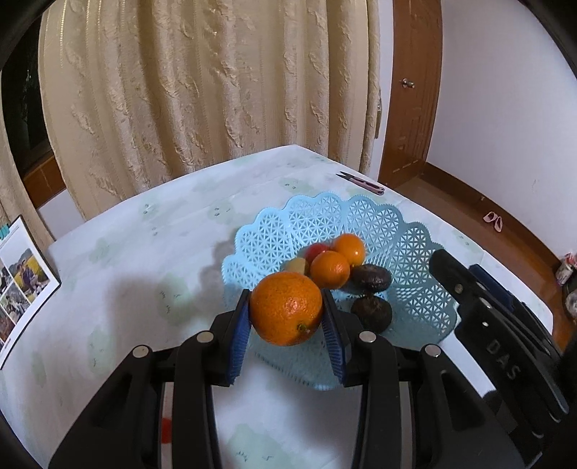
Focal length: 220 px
If a person carried the blue lattice basket at (288, 224) to the large orange at (286, 308), would they be moving it farther from the camera or closer to the camera? -> Closer
Relative to the large orange at (286, 308), is the red fruit at (317, 250) farther from or closer to the camera? -> Farther
Is the large orange at (286, 308) wider than what fits between fingers that open to 50 mm? -> No
With respect to the picture, does the large orange at (286, 308) head down or up to reach the blue lattice basket at (288, 224)? -> Up
